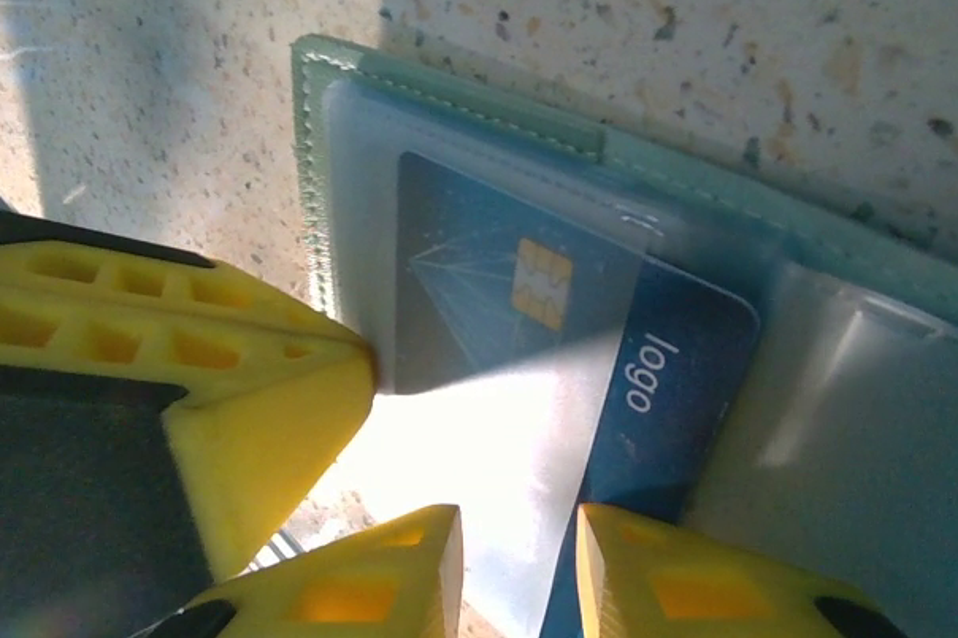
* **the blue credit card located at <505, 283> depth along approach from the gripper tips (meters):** 0.011
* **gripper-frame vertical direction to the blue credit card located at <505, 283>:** up
